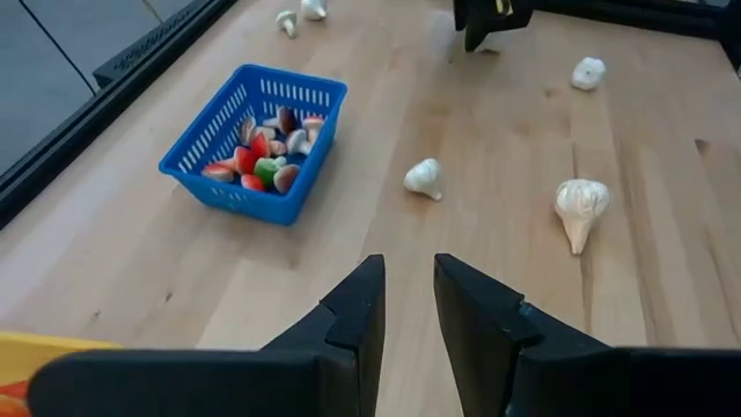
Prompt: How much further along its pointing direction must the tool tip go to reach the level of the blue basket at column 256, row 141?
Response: About 264 millimetres along the axis.

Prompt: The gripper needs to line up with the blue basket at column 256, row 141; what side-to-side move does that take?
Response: About 123 millimetres to the left.

